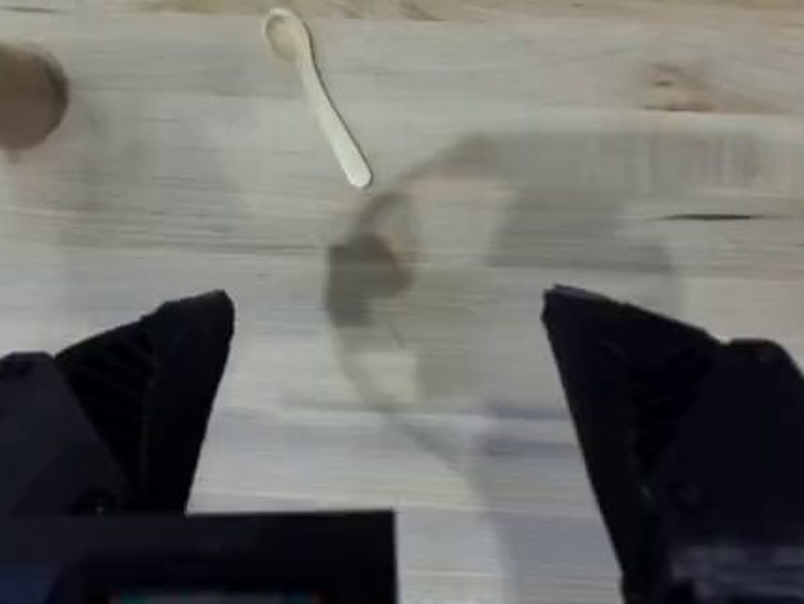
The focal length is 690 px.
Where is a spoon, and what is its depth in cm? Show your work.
Pixel: (285, 30)
Endpoints: (275, 10), (363, 187)
Apparent size = √((363 - 275)² + (187 - 10)²) = 198 px
Physical size ≈ 11.1 cm
Distance = focal length · physical size / apparent size = 690 · 11.1 / 198 = 38.7 cm
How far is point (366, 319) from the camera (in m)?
0.402
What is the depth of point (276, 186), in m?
0.397
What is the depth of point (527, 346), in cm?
39.9
